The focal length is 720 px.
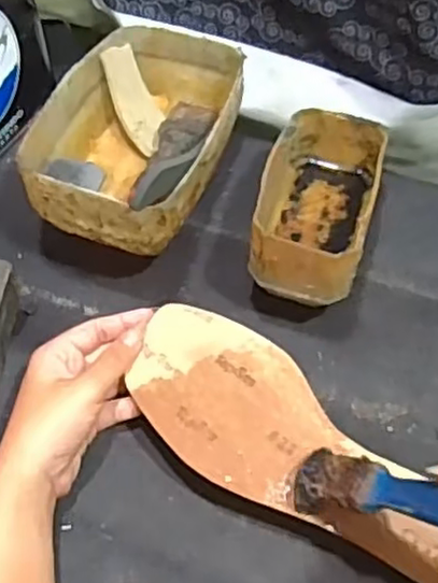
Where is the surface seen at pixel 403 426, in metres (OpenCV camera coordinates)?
(0.119, 0.087, 0.489)

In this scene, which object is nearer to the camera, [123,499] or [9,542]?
[9,542]

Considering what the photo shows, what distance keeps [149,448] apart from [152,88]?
305 mm

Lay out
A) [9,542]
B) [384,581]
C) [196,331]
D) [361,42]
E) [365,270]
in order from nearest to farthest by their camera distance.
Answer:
[9,542]
[384,581]
[196,331]
[365,270]
[361,42]

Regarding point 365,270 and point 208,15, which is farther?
point 208,15

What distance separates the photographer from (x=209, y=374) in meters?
0.433

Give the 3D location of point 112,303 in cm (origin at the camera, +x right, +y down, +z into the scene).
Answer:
(-8.1, 0.9, 54.7)

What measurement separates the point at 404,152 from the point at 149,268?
32.9cm

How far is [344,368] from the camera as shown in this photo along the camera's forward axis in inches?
20.12

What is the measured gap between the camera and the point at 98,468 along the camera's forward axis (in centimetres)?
44.0

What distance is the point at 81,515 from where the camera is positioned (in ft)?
1.398

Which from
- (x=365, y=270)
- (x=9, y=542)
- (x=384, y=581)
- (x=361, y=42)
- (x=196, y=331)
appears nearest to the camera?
(x=9, y=542)

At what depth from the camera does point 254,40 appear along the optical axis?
71.3 centimetres

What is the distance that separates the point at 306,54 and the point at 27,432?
47.3cm

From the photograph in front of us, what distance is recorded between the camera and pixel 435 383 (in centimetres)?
50.1

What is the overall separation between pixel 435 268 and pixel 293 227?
0.103m

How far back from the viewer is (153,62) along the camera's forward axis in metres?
0.582

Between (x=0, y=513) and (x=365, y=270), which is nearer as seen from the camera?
(x=0, y=513)

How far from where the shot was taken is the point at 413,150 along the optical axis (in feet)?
2.395

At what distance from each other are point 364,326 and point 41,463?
243 mm

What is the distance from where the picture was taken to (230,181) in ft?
1.834

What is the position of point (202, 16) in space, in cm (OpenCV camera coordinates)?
(-1.6, -27.9, 71.5)
